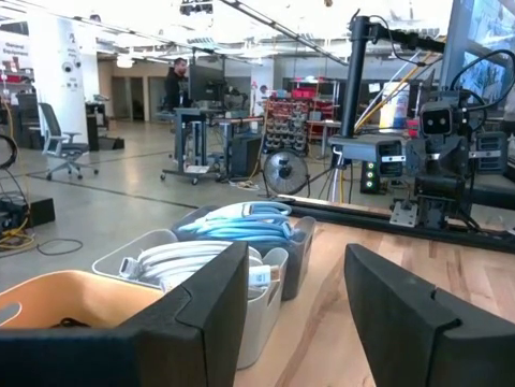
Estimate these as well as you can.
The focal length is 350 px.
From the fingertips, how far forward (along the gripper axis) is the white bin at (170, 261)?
0.207 m.
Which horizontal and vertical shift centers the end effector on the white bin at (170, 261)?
0.107 m to the left; 0.124 m down.
